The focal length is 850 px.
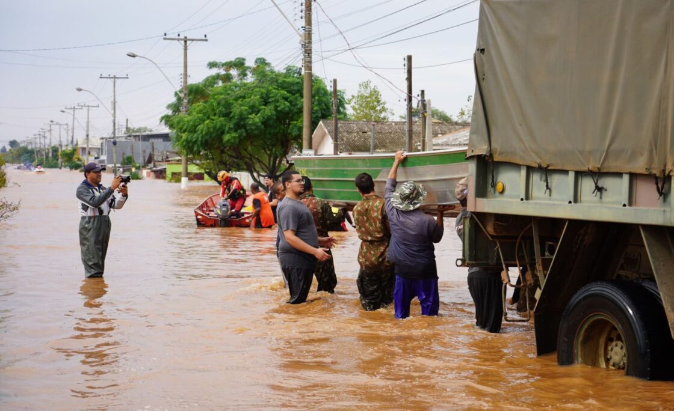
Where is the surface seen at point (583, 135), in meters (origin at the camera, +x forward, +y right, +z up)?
(6.08, 1.77, 0.50)

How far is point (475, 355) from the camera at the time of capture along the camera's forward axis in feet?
25.4

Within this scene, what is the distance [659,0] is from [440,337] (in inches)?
166

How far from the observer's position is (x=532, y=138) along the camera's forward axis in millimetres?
6586

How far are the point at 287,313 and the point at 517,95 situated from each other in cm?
432

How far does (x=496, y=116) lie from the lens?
7070mm

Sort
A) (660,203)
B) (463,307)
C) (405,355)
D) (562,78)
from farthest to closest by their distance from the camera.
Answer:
(463,307) → (405,355) → (562,78) → (660,203)

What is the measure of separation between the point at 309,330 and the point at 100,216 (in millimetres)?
4523

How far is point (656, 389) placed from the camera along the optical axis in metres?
5.62

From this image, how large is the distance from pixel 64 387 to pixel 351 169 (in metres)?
8.14

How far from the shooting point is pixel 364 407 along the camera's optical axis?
19.5ft

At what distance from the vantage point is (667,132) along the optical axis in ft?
17.3

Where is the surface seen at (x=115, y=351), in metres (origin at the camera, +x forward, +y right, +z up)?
(7.95, -2.08, -1.37)

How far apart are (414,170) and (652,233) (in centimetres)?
639

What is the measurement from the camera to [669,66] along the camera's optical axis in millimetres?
5289

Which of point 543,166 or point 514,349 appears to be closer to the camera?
point 543,166

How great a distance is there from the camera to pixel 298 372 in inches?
277

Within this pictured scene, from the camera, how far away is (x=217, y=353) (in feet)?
25.9

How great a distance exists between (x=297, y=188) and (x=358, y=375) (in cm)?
313

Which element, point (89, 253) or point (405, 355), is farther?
point (89, 253)

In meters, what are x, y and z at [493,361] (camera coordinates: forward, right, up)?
(7.46, 1.38, -1.37)

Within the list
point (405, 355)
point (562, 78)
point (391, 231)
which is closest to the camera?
point (562, 78)

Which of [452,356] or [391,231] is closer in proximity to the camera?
[452,356]
